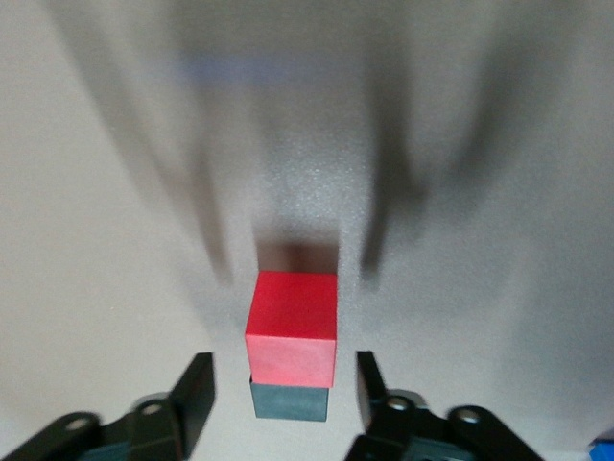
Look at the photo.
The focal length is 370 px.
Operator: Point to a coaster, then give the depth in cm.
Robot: There isn't a coaster in this view.
Operator: the depth at the red cube?
Robot: 14.7cm
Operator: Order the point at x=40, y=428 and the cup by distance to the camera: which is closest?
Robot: This photo doesn't show any cup.
